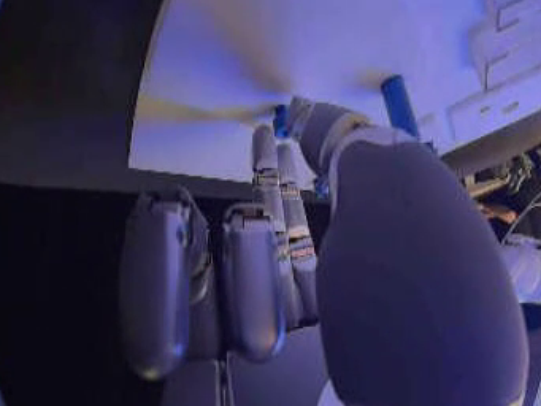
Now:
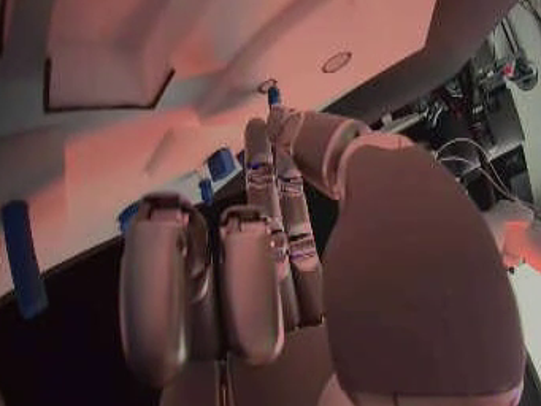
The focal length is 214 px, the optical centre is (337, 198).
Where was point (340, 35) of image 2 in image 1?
[519, 93]
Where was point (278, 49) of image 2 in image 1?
[503, 92]
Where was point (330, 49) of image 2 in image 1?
[511, 100]
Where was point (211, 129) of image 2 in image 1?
[445, 123]
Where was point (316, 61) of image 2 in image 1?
[504, 104]
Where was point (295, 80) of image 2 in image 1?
[490, 111]
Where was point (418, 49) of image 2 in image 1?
[536, 111]
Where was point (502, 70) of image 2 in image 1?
out of view
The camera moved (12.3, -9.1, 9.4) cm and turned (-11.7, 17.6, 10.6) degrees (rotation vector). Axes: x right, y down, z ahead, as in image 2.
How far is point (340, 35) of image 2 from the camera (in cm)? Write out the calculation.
Match in image 1: (519, 93)
Lens distortion: too large to triangulate
Estimated depth ≈ 11.4 cm
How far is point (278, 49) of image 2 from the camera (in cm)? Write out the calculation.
Match in image 1: (503, 92)
Lens distortion: too large to triangulate
Estimated depth ≈ 9.5 cm
